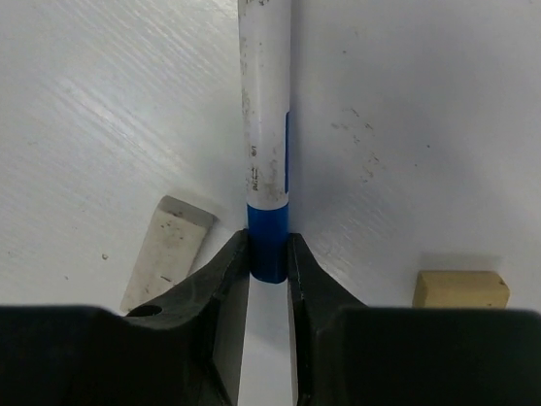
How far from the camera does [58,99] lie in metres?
0.13

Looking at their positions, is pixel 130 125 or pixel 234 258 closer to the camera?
pixel 234 258

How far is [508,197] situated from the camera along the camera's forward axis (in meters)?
0.14

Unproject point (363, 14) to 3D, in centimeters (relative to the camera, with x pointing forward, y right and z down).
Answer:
(11.3, 2.8, -5.8)

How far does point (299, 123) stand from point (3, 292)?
0.15 meters

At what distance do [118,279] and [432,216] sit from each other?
5.22 inches

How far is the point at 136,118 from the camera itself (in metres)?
0.13

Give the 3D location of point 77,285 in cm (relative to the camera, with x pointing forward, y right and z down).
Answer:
(16.9, -8.4, 3.6)

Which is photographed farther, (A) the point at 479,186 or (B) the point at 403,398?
(A) the point at 479,186

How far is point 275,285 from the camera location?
163mm

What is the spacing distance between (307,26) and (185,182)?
69 millimetres

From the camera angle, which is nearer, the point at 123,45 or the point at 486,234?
the point at 123,45

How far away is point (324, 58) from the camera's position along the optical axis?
120 mm

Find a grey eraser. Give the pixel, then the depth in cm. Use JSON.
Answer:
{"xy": [168, 249], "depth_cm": 14.5}

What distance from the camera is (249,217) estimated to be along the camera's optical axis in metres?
0.14

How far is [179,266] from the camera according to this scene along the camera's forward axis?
0.15m

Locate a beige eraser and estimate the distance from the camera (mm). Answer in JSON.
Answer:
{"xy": [460, 288], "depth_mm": 147}

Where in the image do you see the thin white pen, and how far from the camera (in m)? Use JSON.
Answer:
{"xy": [265, 88], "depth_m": 0.109}

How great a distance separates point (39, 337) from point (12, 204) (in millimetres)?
144

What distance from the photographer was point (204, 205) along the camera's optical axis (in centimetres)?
14.7
